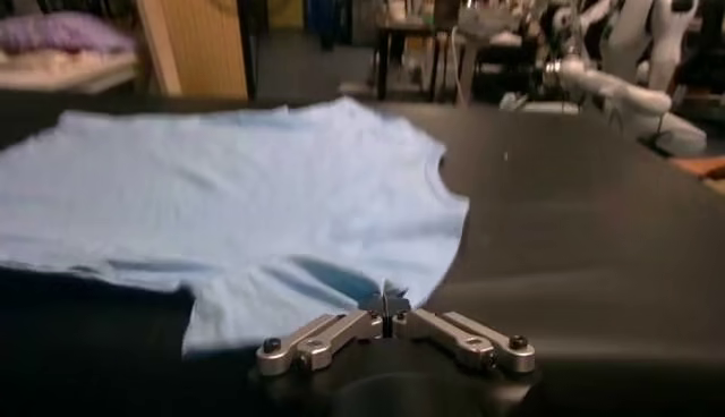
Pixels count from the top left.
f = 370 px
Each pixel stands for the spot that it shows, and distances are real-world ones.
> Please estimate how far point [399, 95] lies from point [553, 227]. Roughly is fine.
332 cm.
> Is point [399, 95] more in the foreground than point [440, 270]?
No.
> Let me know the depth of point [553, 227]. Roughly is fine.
40 cm.
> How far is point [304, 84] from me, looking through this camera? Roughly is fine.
387 cm.
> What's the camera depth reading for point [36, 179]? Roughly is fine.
43 cm.
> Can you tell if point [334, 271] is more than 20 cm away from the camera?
Yes.
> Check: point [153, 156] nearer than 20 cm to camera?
No.
